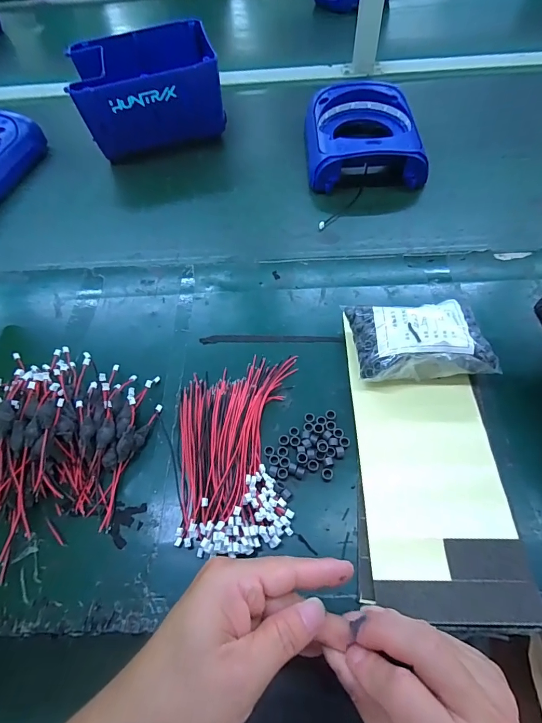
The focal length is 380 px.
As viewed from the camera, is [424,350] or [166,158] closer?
[424,350]

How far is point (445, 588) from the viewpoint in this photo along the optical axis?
29.0 cm

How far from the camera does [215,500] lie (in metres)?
0.32

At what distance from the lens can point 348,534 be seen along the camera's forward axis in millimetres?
321

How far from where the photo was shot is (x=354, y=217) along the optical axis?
0.54 meters

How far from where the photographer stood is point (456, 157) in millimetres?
630

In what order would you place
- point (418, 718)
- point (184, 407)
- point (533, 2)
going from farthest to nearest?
point (533, 2)
point (184, 407)
point (418, 718)

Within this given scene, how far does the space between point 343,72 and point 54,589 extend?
90.8 centimetres

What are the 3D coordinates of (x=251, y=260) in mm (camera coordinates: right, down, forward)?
(-26, -132, 499)

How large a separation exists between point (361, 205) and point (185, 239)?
25.9 centimetres

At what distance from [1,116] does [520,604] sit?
920 mm

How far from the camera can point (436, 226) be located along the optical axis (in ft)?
1.72

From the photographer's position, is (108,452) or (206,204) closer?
(108,452)

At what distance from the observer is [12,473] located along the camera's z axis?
33.2cm

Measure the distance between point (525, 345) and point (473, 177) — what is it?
1.137 feet

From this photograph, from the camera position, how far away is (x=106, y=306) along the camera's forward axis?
0.47m

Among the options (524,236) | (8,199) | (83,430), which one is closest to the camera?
(83,430)

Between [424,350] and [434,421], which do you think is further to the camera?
[434,421]

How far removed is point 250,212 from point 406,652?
1.707 ft

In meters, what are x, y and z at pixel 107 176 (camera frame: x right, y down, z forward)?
(-0.264, -0.298, 0.612)

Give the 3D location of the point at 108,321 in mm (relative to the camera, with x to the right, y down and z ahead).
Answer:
(-196, -49, 459)

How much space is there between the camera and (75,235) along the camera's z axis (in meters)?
0.56

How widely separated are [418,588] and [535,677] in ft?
0.85
